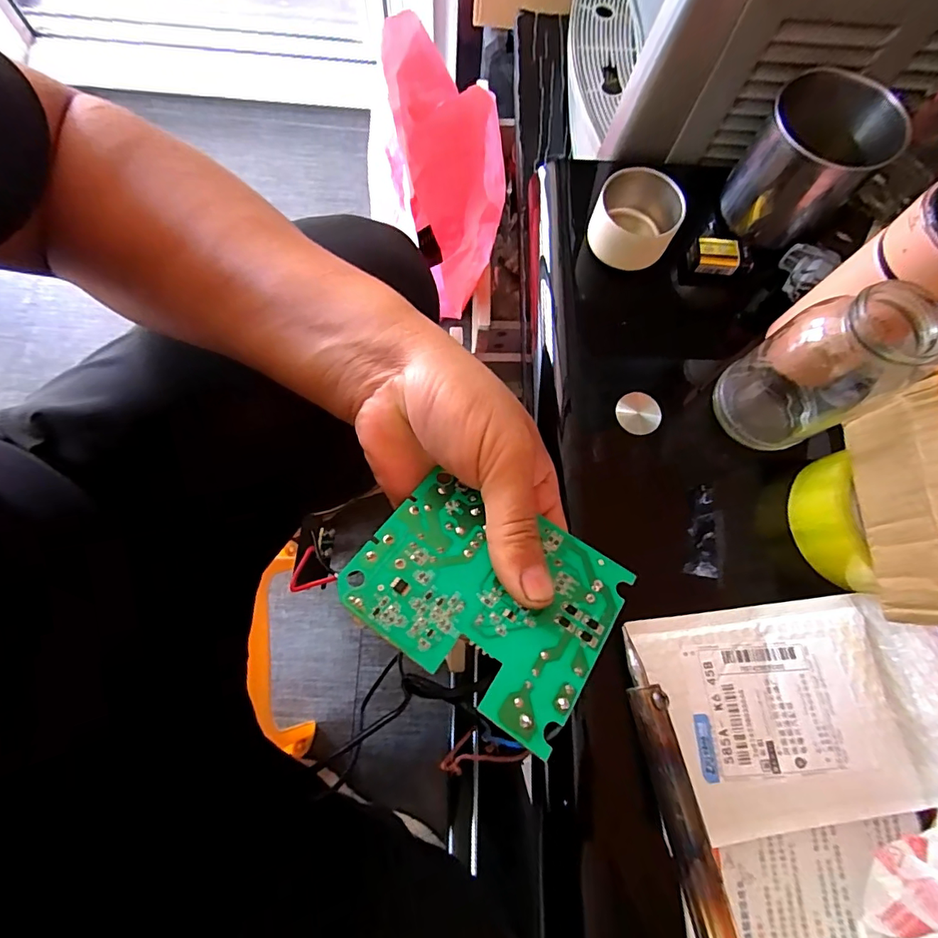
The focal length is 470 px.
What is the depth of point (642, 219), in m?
0.36
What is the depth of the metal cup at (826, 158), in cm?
37.2
